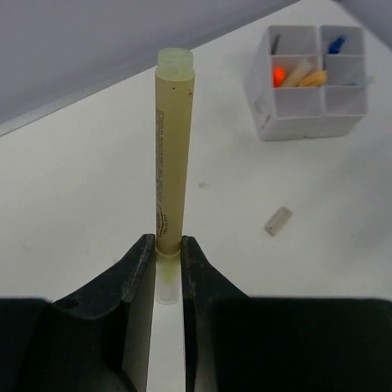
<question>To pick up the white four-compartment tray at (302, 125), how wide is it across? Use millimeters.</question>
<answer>roughly 219 mm</answer>
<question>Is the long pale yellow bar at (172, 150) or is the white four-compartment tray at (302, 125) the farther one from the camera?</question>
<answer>the white four-compartment tray</answer>
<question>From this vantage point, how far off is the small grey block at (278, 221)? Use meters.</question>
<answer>roughly 0.560 m</answer>
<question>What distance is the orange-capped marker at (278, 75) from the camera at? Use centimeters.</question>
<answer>roughly 56.8 cm</answer>
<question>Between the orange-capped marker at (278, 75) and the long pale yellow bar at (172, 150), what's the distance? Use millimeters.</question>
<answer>roughly 537 mm</answer>
